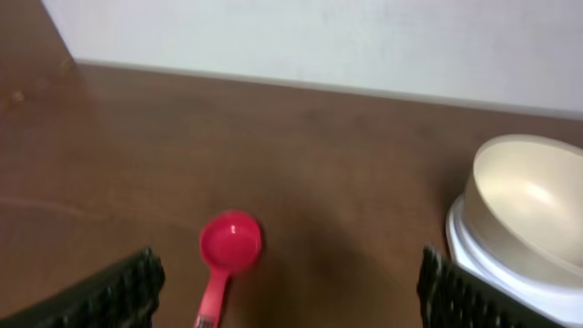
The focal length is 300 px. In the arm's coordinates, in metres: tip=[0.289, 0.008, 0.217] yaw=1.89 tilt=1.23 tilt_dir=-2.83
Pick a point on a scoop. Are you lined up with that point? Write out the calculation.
Scoop: pixel (231, 233)
Going straight down, the gripper lands: below the picture
Error right in the picture ≈ -0.063 m
Error up in the picture ≈ 0.138 m
Picture right, in the arm's axes = (cos(yaw), sin(yaw)) = (cos(1.89), sin(1.89)) = (-0.314, 0.949)
Picture up, in the arm's axes = (-sin(yaw), cos(yaw)) = (-0.949, -0.314)
Move = error right * picture right + error up * picture up = -0.063 * (-0.314, 0.949) + 0.138 * (-0.949, -0.314) = (-0.111, -0.103) m
Goal = tip + move = (0.289, 0.008) + (-0.111, -0.103) = (0.178, -0.095) m
Distance to move = sqrt((-0.111)^2 + (-0.103)^2) = 0.151 m
Lined up (within 0.02 m)? 0.151 >= 0.02, so no
